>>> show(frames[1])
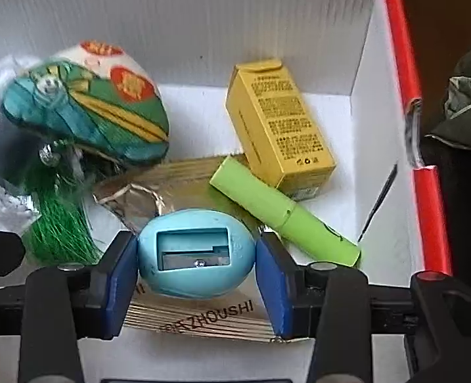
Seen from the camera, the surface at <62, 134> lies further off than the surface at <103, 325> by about 0.123 metres.
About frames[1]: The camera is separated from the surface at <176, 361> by 0.223 metres.
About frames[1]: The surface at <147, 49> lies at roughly 0.280 metres from the camera.
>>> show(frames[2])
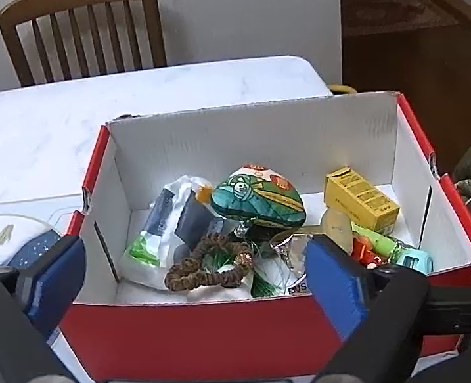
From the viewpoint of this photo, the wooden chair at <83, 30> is 1.301 metres away.
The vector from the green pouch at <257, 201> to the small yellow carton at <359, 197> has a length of 0.098 metres.
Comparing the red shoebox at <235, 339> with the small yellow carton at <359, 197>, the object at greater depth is the small yellow carton.
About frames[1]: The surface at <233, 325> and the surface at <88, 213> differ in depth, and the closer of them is the surface at <233, 325>.
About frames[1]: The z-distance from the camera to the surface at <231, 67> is 0.288 metres.
